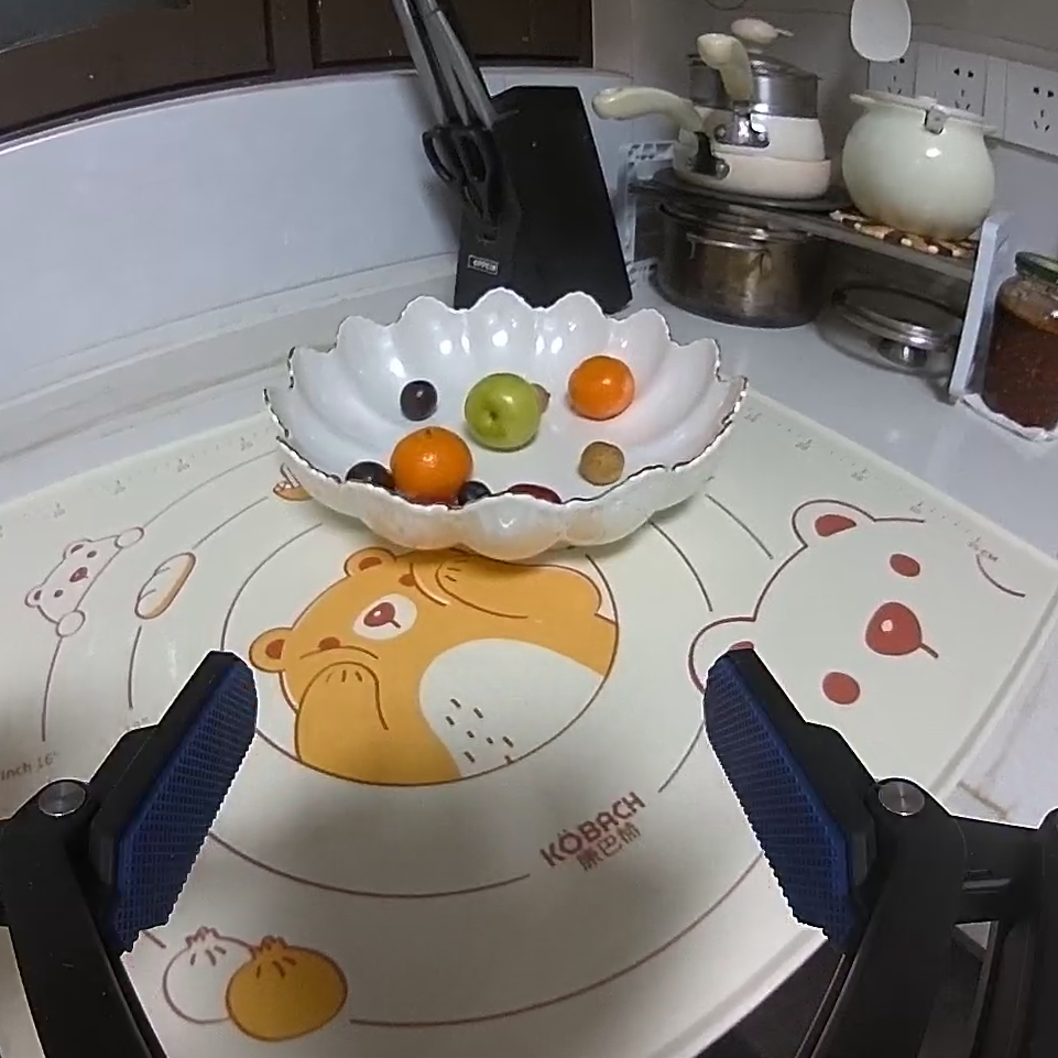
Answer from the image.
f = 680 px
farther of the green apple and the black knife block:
the black knife block
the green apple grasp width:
4.8 cm
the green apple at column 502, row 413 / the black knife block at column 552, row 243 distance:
24.4 cm
